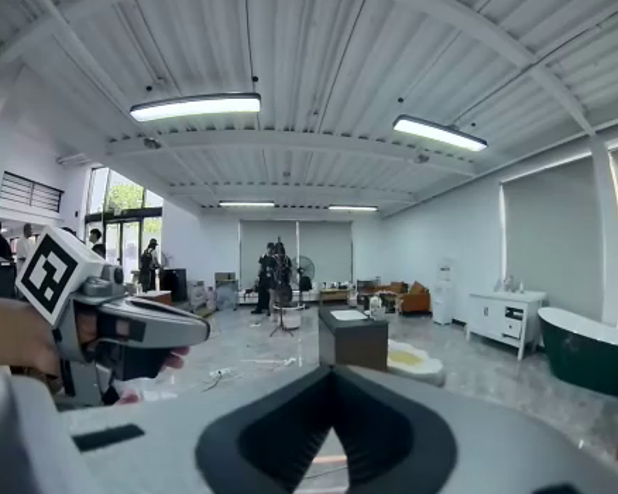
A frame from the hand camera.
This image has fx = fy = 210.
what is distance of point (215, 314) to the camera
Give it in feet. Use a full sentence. Point (215, 314) has a depth from the camera of 16.4 feet.
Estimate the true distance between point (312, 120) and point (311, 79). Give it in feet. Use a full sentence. The distance from point (312, 120) to point (311, 79) is 2.1 feet.
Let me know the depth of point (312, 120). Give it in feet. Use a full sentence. Relative to the camera, point (312, 120) sits at a depth of 7.7 feet.
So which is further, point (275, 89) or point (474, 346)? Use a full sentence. As for point (275, 89) and point (474, 346), the farther away is point (474, 346).
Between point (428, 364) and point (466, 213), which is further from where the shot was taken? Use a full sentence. As for point (466, 213) and point (428, 364), the farther away is point (466, 213).
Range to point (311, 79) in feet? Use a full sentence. From the look of it, point (311, 79) is 5.7 feet from the camera.
